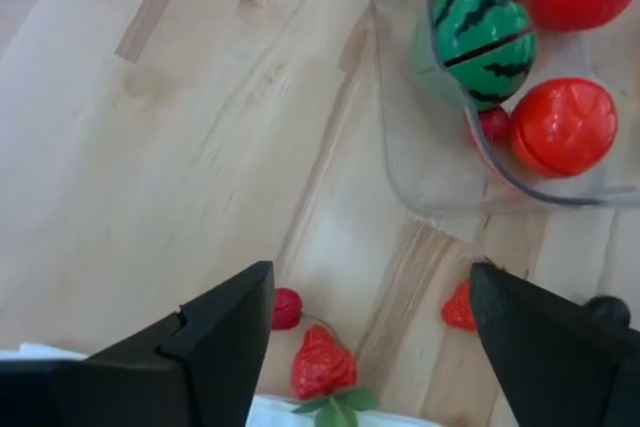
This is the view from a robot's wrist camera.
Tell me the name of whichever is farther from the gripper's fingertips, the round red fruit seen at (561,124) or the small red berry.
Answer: The round red fruit.
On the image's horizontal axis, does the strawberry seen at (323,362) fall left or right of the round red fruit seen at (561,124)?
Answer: Left.
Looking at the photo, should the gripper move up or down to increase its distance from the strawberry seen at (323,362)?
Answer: Up.
